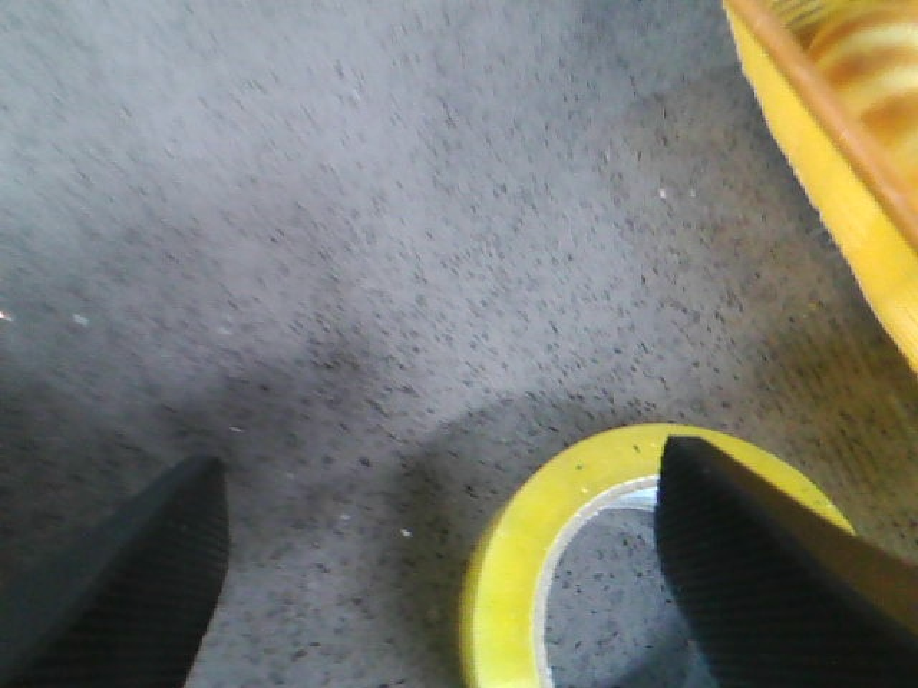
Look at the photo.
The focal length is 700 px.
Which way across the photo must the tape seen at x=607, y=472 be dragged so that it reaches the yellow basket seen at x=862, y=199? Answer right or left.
right
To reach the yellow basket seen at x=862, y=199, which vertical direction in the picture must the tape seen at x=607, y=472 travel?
up
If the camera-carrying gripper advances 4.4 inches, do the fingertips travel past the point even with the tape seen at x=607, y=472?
yep
